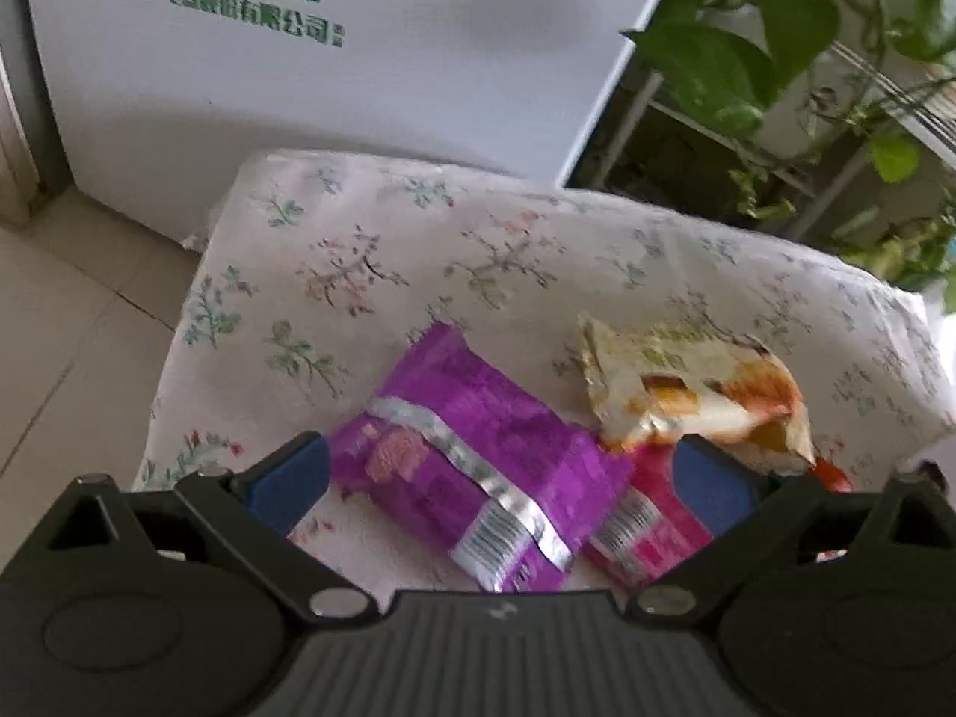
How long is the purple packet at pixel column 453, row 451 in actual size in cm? 9.7
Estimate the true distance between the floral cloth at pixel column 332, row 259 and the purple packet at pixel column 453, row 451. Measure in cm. 12.7
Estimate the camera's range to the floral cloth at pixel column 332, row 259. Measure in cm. 26.5
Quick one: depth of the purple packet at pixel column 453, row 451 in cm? 18.7
